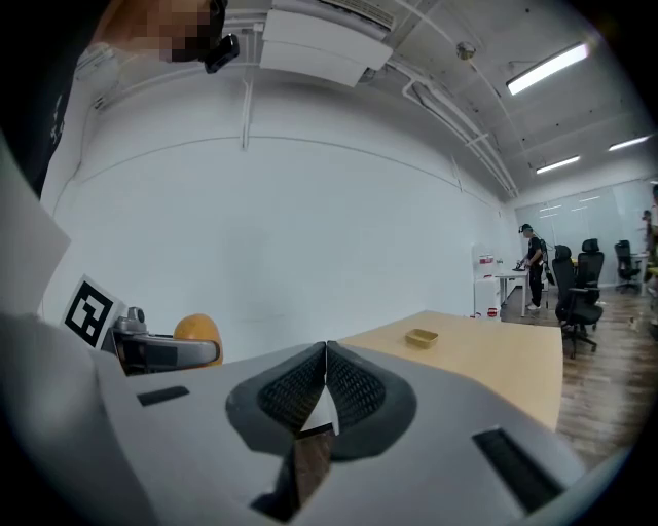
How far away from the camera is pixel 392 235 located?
105.7 centimetres

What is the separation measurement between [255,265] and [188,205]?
0.50 meters

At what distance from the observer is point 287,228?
80.4 centimetres

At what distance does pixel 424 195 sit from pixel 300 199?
114.9 centimetres

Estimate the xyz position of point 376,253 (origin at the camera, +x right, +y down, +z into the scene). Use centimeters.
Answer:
(31.3, -6.7, 99.6)

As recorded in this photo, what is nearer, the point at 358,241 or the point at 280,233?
the point at 280,233

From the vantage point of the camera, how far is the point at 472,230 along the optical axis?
5.240 ft

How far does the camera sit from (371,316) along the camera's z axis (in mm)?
954

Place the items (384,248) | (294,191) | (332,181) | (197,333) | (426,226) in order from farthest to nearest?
1. (426,226)
2. (384,248)
3. (332,181)
4. (294,191)
5. (197,333)

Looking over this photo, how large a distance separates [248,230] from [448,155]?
2.64 meters

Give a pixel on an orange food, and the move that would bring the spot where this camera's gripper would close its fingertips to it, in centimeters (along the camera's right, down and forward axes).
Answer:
(197, 329), offset (-14.9, 2.5, 3.6)

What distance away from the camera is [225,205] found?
2.277 feet

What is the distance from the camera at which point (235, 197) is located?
71.4 centimetres

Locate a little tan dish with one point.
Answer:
(419,337)

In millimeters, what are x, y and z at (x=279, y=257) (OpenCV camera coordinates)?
(-260, -31, 780)

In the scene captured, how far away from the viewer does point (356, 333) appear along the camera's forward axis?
0.91 meters

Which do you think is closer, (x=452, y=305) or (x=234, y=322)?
(x=234, y=322)

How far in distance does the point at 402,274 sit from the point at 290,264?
0.79 metres

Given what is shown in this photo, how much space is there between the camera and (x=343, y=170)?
0.95 metres
